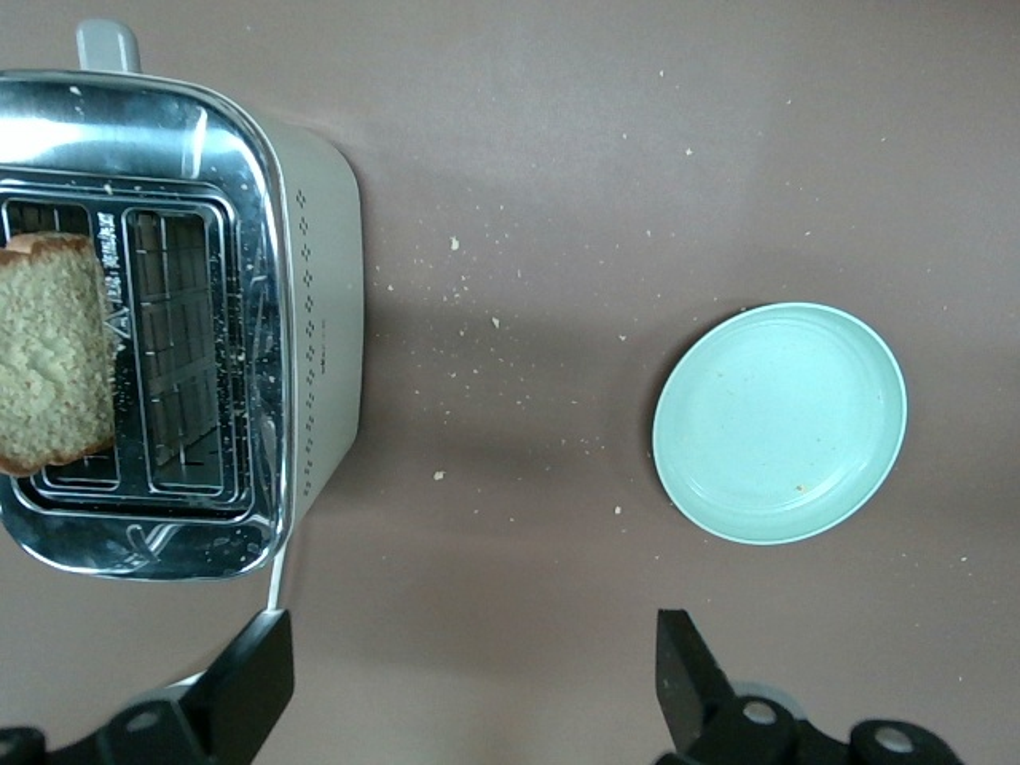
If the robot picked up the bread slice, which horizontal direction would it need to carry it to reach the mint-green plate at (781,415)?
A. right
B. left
A
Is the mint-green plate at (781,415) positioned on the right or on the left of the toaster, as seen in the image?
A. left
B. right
B
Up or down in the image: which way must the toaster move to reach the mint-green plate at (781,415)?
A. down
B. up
A
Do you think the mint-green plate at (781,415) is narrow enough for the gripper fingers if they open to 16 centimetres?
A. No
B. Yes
A
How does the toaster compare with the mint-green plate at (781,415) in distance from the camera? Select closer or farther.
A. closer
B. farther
A
